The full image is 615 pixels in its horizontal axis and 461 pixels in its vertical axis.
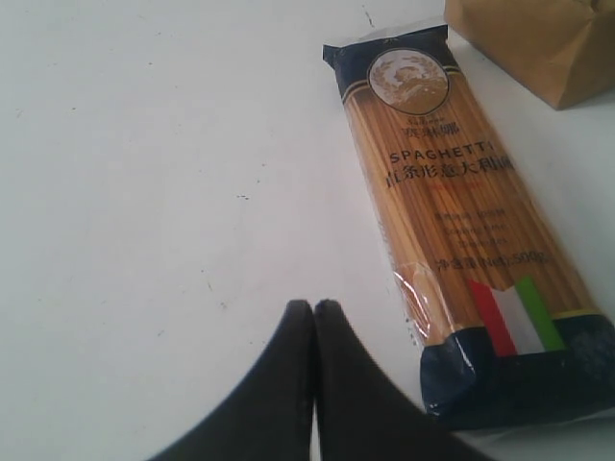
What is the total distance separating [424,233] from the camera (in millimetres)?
205

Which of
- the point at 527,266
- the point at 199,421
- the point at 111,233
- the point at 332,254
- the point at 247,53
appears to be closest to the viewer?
the point at 527,266

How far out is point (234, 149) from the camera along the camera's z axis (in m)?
0.356

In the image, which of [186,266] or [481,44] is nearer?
[186,266]

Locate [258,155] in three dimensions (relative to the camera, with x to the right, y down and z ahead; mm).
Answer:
(-35, -40, 347)

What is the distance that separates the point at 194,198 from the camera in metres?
0.328

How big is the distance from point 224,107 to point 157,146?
64mm

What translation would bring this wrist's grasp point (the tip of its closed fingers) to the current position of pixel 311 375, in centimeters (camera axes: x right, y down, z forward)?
(-0.1, -0.1, -3.3)

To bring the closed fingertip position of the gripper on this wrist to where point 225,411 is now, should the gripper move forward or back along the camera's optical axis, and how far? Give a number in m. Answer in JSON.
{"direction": "back", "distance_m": 0.049}

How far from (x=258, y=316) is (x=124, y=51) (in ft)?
1.167

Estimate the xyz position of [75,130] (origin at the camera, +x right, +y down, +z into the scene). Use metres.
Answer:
(-0.196, -0.067, 0.407)

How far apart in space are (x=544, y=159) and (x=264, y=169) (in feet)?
0.590

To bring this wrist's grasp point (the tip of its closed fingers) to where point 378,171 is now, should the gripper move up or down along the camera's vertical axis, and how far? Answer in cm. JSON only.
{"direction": "up", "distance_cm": 5.2}

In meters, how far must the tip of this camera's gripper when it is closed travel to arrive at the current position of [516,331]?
0.079

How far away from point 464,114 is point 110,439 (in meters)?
0.256

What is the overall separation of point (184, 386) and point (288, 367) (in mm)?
177

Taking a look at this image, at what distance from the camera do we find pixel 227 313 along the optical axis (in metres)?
0.263

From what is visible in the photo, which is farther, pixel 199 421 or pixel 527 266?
pixel 199 421

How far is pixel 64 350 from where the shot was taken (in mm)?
267

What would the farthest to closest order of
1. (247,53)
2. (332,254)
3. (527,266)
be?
1. (247,53)
2. (332,254)
3. (527,266)

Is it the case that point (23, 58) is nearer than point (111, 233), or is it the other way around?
point (111, 233)

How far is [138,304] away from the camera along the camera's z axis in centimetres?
27.7

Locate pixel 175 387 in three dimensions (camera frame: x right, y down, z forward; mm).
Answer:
(-66, 90, 240)

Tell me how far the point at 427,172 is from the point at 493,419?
4.91 inches

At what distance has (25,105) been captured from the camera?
44.9 cm

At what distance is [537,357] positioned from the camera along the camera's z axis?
15.1cm

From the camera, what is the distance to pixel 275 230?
0.971ft
